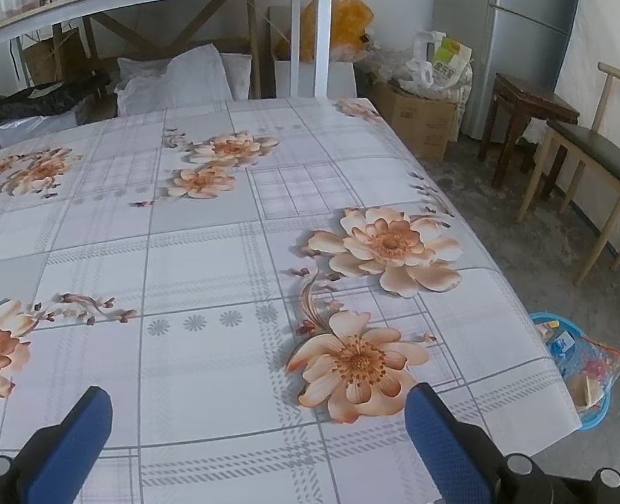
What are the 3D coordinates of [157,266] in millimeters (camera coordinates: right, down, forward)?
(-119, 10, 275)

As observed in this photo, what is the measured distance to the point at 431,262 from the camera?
11.77 inches

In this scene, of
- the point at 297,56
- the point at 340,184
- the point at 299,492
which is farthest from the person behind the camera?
the point at 297,56

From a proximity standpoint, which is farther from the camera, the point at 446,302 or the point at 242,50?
the point at 242,50

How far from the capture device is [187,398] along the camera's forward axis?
19.3 cm

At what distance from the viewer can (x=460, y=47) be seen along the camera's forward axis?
1526 millimetres

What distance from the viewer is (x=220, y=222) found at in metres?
0.324

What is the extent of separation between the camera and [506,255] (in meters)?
1.108

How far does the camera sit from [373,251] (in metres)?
0.306

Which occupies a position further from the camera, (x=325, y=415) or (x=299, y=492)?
(x=325, y=415)

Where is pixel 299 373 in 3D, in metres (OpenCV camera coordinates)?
(-0.005, 0.072, 0.213)

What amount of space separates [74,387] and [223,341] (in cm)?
10.2

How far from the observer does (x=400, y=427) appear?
189mm

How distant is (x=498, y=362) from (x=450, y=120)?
1.466 m

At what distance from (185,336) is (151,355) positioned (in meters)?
0.025

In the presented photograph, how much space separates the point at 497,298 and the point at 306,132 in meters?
0.329

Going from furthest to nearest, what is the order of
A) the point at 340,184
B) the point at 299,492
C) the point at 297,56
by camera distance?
the point at 297,56 > the point at 340,184 > the point at 299,492

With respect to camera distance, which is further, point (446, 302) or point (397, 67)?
point (397, 67)

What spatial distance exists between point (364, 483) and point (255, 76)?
4.895 feet

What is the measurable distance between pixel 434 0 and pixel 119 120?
6.770ft

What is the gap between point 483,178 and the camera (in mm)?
1492

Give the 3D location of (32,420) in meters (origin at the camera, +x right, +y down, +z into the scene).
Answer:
(-0.167, 0.101, 0.162)

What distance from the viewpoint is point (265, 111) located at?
1.798ft
